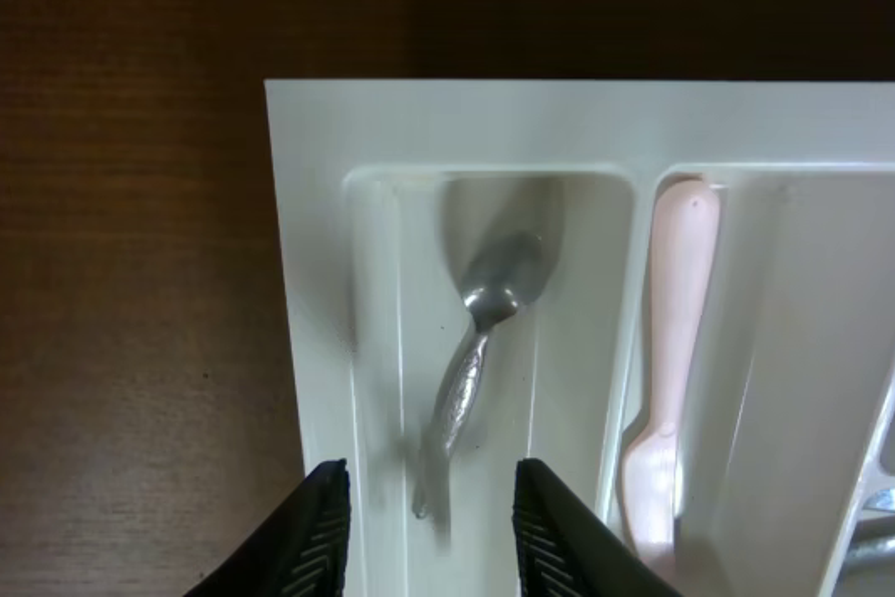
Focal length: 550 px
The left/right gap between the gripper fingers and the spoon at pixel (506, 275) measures 2.6 cm right.
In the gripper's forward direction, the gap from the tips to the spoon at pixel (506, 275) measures 10.6 cm.
